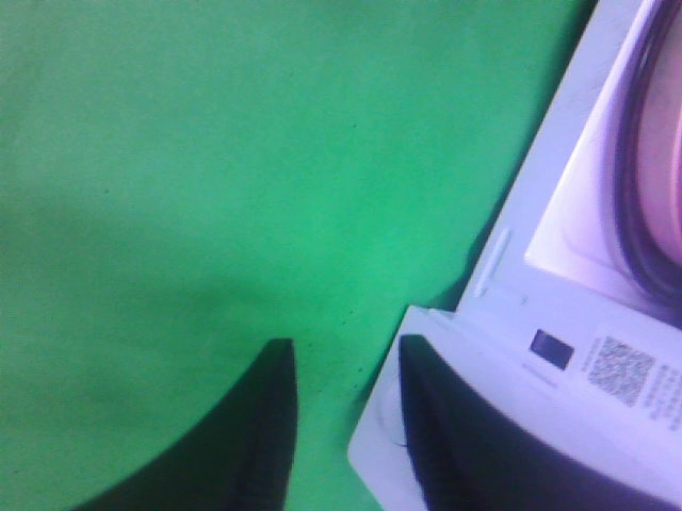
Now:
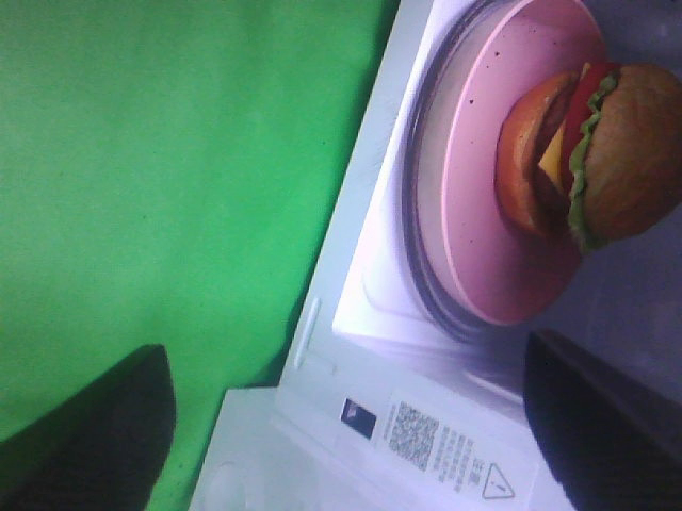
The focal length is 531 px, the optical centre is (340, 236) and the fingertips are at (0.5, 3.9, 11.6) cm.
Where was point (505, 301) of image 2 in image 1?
out of view
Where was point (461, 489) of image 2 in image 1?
[677, 428]
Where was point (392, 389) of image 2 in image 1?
[596, 323]
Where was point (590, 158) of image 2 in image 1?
out of view
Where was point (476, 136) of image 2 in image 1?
out of view
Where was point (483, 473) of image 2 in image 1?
out of view
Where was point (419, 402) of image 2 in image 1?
[631, 339]
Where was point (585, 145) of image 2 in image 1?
out of view
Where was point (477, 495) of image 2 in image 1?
out of view
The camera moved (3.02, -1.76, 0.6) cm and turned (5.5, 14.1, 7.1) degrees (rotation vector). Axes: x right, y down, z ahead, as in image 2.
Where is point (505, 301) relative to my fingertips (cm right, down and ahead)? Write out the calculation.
Match in image 1: out of view, so can't triangulate
Estimated depth ≈ 33.9 cm
Right of the camera = (x - centre x) × depth / focal length = (505 - 340) × 33.9 / 531 = 10.5 cm
Down from the camera = (y - centre y) × depth / focal length = (301 - 236) × 33.9 / 531 = 4.1 cm
From the fingertips = (right, down, depth) - fingertips = (10.5, 4.1, 33.9) - (0.5, 3.9, 11.6) = (10.0, 0.2, 22.3) cm
Would the fingertips close on that exact spot? no
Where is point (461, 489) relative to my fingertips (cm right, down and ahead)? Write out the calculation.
Match in image 1: (677, 428)
Lens distortion: small
Without the rotation = (677, 428) rotated by (-5.5, -14.1, -7.1) degrees = (545, 429)
Parallax in x = 545 - 461 = 84 px
Pixels from centre = 545 - 340 = 205 px
Depth = (focal length × move right - pixels from centre × move ahead) / parallax = (531 × 3.02 - 205 × 0.6) / 84 = (1603.62 - 123) / 84 = 1480.62 / 84 = 17.6 cm
Right of the camera = (x - centre x) × depth / focal length = (461 - 340) × 17.6 / 531 = 4.0 cm
Down from the camera = (y - centre y) × depth / focal length = (489 - 236) × 17.6 / 531 = 8.4 cm
From the fingertips = (right, down, depth) - fingertips = (4.0, 8.4, 17.6) - (0.5, 3.9, 11.6) = (3.5, 4.5, 6.0) cm
Would the fingertips close on that exact spot? no
